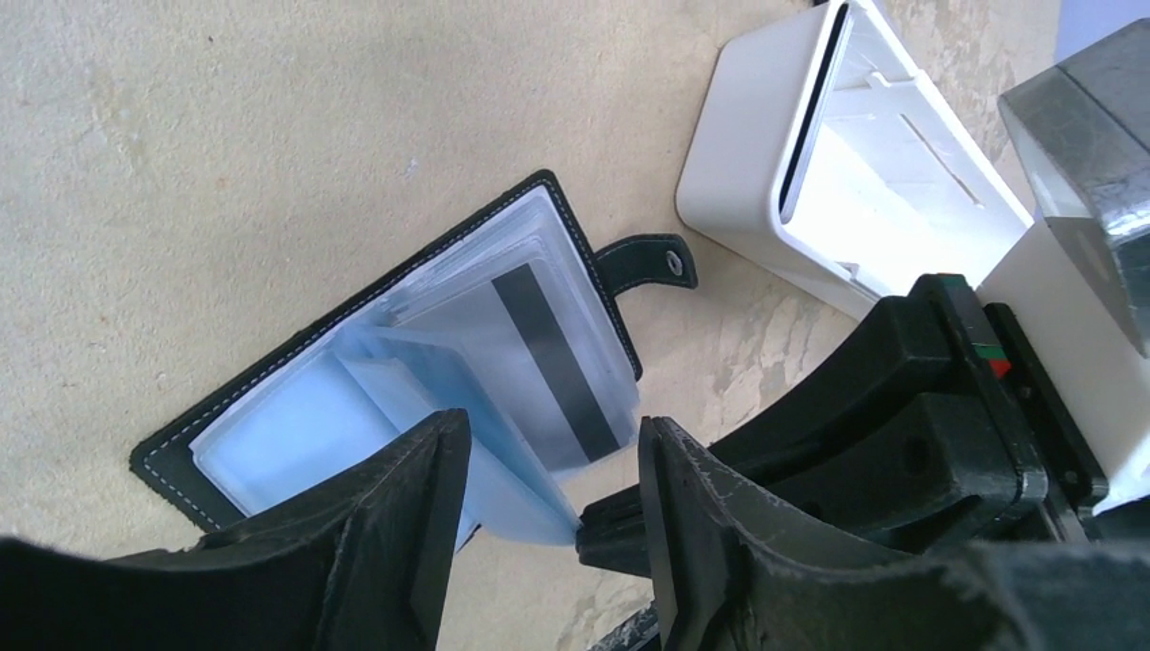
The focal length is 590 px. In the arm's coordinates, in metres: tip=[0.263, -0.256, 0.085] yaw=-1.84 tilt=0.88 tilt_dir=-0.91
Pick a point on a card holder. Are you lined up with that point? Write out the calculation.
Card holder: pixel (324, 400)
Spot straight below the gripper: (499, 398)
Error right in the picture ≈ -0.039 m
Error up in the picture ≈ -0.004 m
Picture right, in the arm's axes = (cos(yaw), sin(yaw)) = (cos(-1.84), sin(-1.84)) = (-0.266, -0.964)
Picture up, in the arm's axes = (-sin(yaw), cos(yaw)) = (0.964, -0.266)
Move = error right × picture right + error up × picture up = -0.039 × (-0.266, -0.964) + (-0.004) × (0.964, -0.266) = (0.007, 0.039) m
New position = tip + move = (0.263, -0.256) + (0.007, 0.039) = (0.270, -0.217) m
Distance to move = √(0.007² + 0.039²) = 0.040 m
Lined up (within 0.02 m)? 0.040 ≥ 0.02, so no
